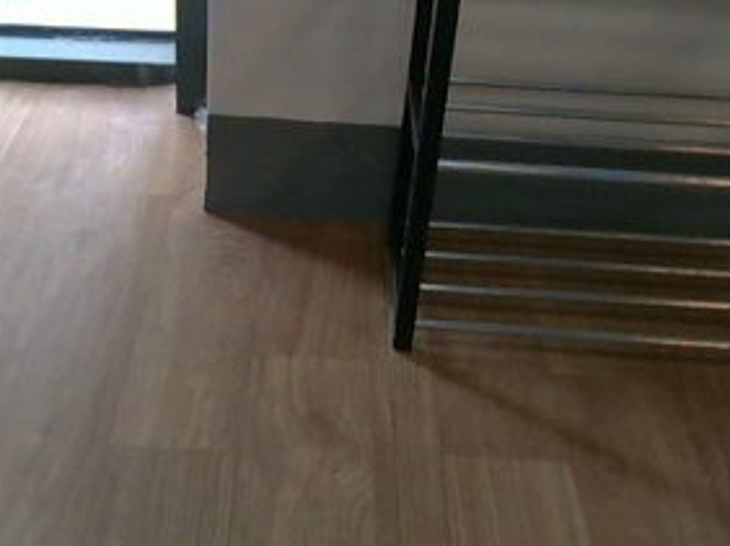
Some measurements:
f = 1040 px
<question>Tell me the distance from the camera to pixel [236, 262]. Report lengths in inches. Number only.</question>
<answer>40.6</answer>
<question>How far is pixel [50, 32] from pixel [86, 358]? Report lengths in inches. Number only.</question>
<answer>30.9</answer>
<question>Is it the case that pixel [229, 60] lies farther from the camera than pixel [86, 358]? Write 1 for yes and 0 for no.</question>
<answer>1</answer>
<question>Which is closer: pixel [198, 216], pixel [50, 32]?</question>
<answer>pixel [198, 216]</answer>
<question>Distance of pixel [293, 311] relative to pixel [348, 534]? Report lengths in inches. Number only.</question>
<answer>10.8</answer>
